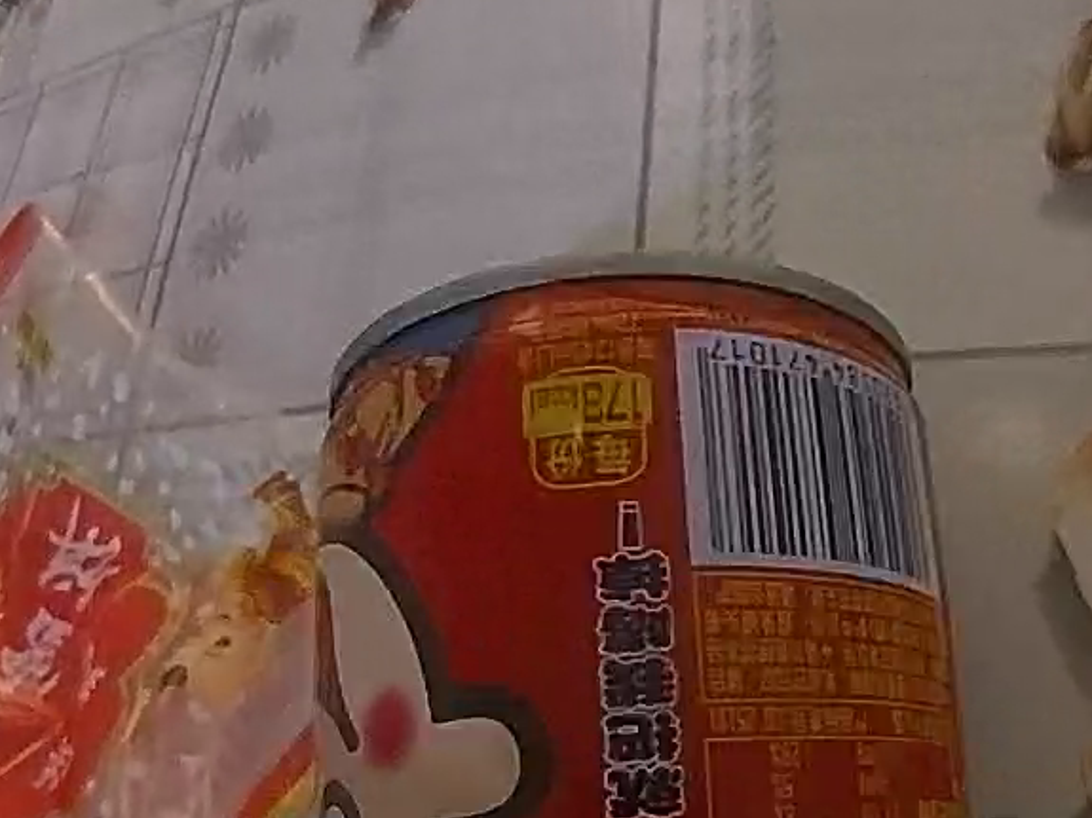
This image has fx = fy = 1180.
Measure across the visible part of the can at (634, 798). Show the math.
Real size ~ 5.8 cm
Edge pixels: (324, 813), (961, 783)
Apparent size = sqrt((961 - 324)**2 + (813 - 783)**2) = 638 px
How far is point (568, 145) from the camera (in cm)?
18.2
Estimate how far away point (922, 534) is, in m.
0.112
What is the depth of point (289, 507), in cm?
16.4
